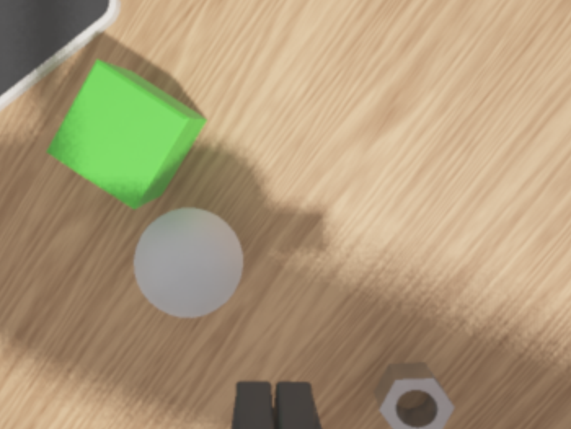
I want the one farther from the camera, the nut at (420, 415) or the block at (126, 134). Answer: the nut
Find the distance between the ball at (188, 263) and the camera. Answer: roughly 6.5in
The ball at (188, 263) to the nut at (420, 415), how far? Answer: roughly 4.8in
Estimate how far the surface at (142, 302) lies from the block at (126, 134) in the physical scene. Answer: roughly 3.4in
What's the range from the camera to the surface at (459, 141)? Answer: roughly 7.8in
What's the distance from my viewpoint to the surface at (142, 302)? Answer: roughly 8.3in
